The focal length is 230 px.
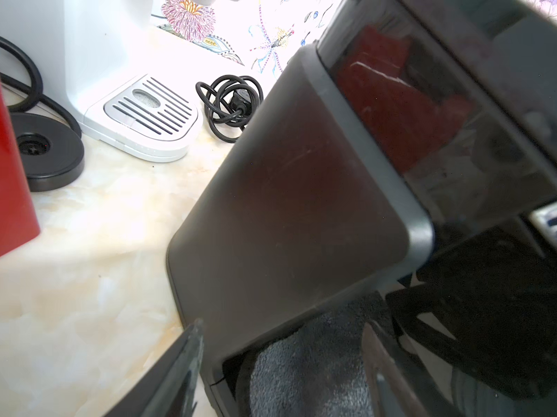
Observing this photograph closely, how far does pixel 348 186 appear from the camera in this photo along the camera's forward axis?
0.269 feet

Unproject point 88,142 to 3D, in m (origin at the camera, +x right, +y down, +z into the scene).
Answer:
(-0.175, -0.057, 0.220)

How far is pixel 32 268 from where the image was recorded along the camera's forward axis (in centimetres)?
15.8

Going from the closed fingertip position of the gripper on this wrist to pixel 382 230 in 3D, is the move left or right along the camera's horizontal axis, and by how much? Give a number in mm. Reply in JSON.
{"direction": "right", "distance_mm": 31}

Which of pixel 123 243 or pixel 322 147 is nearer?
pixel 322 147

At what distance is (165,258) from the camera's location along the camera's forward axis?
207mm

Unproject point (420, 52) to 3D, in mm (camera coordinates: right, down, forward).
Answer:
(44, -45, 69)

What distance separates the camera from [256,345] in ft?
0.429

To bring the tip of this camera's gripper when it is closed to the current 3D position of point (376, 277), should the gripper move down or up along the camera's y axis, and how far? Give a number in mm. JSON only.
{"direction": "up", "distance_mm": 27}

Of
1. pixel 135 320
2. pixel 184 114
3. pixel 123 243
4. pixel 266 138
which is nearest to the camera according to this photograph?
pixel 266 138

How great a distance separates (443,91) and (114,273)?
0.221 metres

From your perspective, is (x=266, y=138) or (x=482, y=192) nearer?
(x=482, y=192)

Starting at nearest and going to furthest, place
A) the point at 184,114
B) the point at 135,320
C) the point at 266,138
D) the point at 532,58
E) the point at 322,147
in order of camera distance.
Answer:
the point at 532,58 < the point at 322,147 < the point at 266,138 < the point at 135,320 < the point at 184,114

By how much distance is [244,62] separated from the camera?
1.729 ft

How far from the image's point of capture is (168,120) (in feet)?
0.844

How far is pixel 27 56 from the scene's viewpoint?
0.597 ft

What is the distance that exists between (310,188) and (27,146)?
22.6 centimetres

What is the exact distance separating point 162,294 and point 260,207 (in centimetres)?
13.1

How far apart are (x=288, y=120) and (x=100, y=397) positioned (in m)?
0.187

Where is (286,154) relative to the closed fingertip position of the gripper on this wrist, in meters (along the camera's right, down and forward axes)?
(0.001, -0.071, 0.006)

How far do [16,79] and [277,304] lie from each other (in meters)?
0.270

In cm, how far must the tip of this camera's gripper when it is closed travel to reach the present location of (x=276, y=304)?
1.8

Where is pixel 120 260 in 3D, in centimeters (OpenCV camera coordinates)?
(-12.3, 3.8, 18.8)

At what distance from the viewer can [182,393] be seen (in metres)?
0.080

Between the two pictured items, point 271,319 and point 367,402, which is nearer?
point 271,319

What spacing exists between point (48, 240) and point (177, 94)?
197 mm

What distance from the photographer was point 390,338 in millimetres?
83
